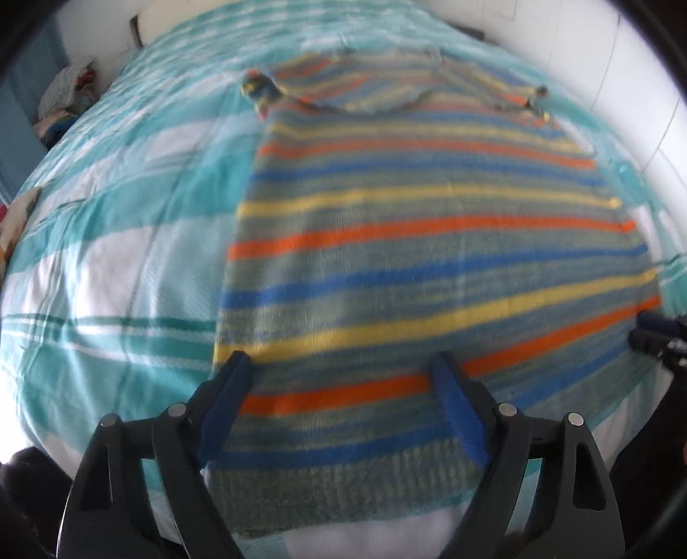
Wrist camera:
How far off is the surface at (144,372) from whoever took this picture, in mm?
The surface at (144,372) sits about 107 mm away.

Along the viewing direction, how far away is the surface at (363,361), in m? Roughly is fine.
0.11 m or so.

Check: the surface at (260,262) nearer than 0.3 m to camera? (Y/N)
Y

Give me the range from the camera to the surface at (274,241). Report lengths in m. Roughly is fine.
0.14 m or so.

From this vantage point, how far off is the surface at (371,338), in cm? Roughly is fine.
Approximately 11 cm.

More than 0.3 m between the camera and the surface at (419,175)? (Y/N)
N

